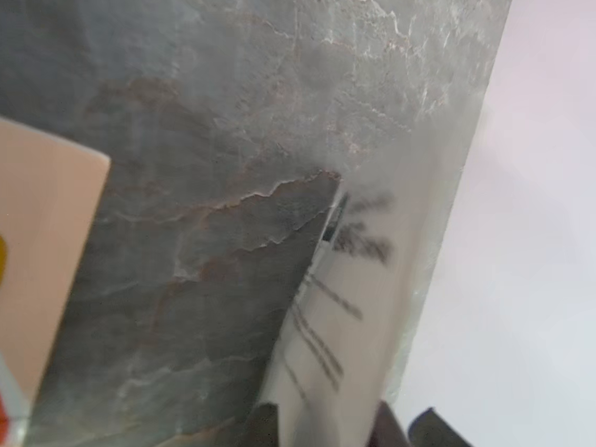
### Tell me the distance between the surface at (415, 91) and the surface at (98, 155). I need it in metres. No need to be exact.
I'd say 0.19 metres.

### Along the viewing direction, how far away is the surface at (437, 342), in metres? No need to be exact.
About 0.36 metres.

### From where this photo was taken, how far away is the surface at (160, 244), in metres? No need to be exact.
It's 0.11 metres away.

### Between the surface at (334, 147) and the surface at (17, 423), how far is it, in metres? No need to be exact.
Roughly 0.14 metres.

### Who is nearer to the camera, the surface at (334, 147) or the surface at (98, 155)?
The surface at (98, 155) is closer.

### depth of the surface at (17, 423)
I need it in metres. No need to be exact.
Close to 0.09 metres.

